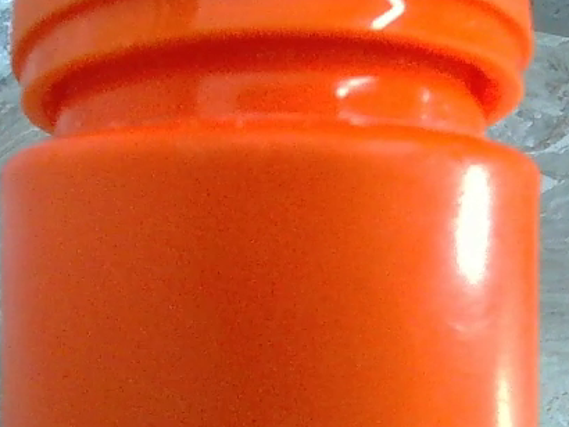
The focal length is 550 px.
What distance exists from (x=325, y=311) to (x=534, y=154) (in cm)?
46.2

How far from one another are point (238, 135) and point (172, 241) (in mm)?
10

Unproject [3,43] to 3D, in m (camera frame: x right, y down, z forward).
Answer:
(-0.292, -0.177, 0.557)

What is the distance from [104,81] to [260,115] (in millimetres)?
15

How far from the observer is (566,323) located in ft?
1.143

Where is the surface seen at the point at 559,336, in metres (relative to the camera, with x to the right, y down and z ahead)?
(0.172, 0.077, 0.343)

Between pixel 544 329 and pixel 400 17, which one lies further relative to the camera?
pixel 544 329

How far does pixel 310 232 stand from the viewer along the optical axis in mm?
44

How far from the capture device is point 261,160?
0.044m

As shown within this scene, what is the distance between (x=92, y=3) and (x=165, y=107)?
11 millimetres

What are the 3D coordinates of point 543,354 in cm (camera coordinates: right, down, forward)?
(15.8, 8.6, 33.5)

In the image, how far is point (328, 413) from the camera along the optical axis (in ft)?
0.146

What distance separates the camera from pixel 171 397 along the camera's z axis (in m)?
0.045

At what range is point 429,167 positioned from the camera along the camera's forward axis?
4.6cm

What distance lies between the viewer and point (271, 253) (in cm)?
4.4

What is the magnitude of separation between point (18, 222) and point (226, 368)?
25 mm

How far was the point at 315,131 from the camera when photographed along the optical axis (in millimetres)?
45

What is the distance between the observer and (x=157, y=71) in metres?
0.048

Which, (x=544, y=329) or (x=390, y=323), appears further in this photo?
(x=544, y=329)
